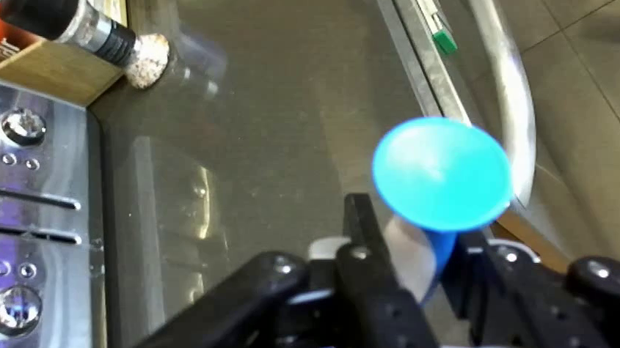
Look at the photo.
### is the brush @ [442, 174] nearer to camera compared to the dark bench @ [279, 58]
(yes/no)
Yes

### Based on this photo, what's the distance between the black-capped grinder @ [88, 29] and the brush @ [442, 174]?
17.6 inches

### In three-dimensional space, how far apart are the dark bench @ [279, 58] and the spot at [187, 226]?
6.3 inches

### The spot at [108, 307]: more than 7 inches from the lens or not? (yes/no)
Yes

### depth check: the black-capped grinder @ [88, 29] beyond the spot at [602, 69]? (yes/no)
No

